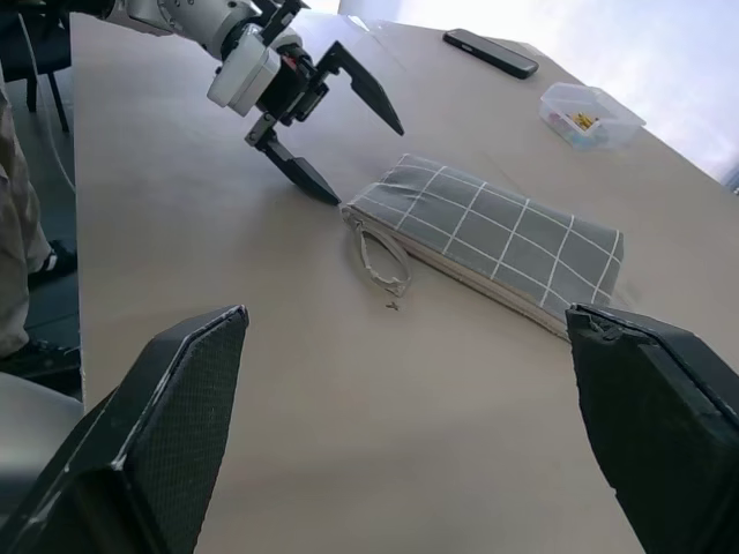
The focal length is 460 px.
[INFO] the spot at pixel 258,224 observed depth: 13.2 inches.
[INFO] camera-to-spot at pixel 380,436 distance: 9.3 inches.
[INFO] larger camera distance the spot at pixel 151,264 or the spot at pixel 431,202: The spot at pixel 431,202.
